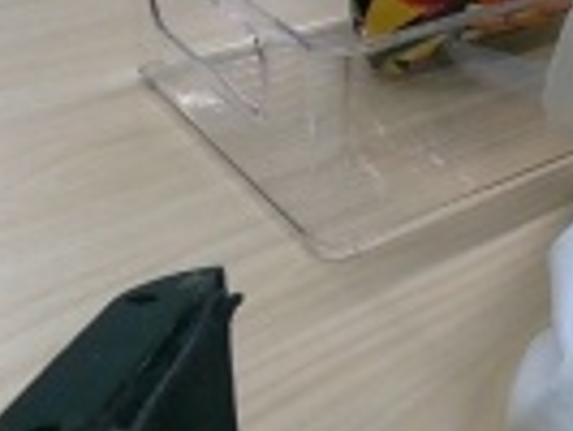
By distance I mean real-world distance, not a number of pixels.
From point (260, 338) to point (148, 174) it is 9.7 cm.
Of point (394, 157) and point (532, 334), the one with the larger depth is point (394, 157).
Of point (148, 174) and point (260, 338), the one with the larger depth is point (148, 174).
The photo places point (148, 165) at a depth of 36.5 cm.
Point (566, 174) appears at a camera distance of 35.5 cm.
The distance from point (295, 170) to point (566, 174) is 10.5 cm.
